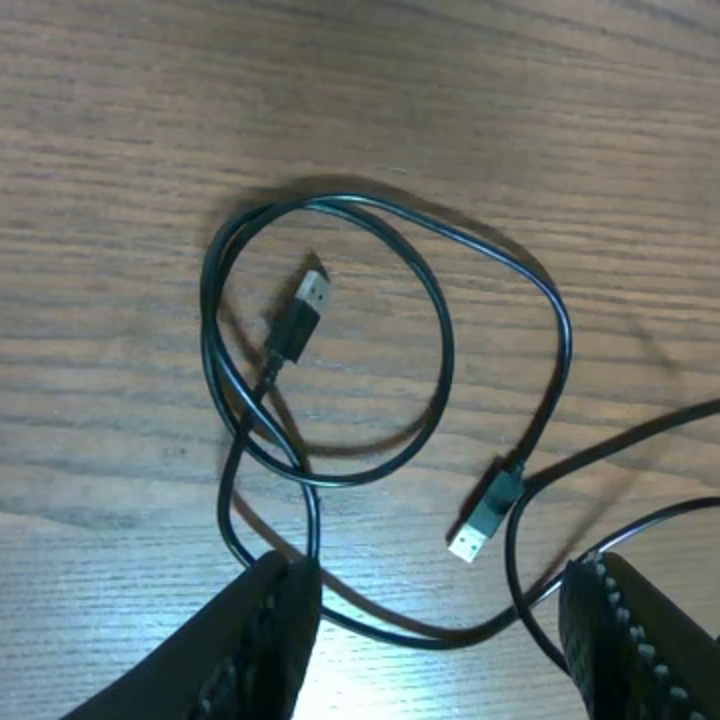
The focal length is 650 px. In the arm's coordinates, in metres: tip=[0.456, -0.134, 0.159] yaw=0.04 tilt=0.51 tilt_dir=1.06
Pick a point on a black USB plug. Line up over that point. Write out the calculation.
Black USB plug: at (303, 313)
Going straight down, the gripper lands at: (320, 432)
Gap right in the image ≈ -0.007 m
Gap up in the image ≈ 0.046 m
Image right, in the arm's axes = (cos(yaw), sin(yaw)) = (cos(0.04), sin(0.04)) = (0.999, 0.040)
Image up, in the arm's axes = (-sin(yaw), cos(yaw)) = (-0.040, 0.999)
Move = gap right × image right + gap up × image up = -0.007 × (0.999, 0.040) + 0.046 × (-0.040, 0.999) = (-0.009, 0.046) m
Target = tip + move = (0.456, -0.134) + (-0.009, 0.046) = (0.447, -0.088) m
Length of the move = √((-0.009)² + 0.046²) = 0.047 m
Lined up already (within 0.02 m)? 0.047 ≥ 0.02, so no
